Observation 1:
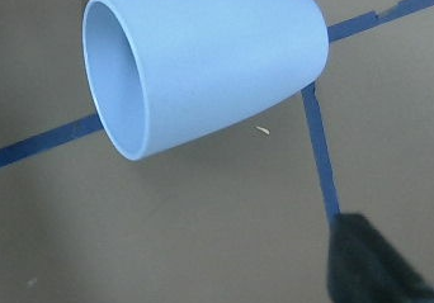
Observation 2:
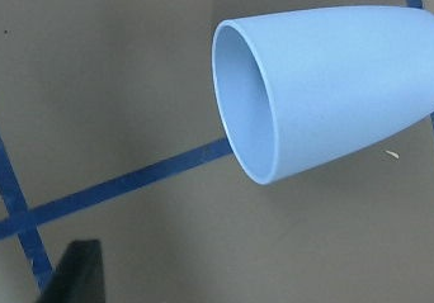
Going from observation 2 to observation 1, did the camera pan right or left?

right

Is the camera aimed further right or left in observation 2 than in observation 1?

left

